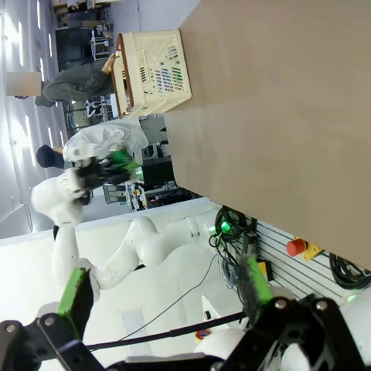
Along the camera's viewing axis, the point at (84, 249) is 1.71 meters out.
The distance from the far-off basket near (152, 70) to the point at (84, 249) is 1.29 meters.
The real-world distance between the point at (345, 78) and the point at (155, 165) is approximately 2.32 meters.
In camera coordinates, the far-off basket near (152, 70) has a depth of 0.85 meters.
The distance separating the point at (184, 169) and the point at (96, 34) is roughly 5.29 meters.
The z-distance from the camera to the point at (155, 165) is 2.60 meters.
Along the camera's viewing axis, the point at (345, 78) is 0.34 meters out.
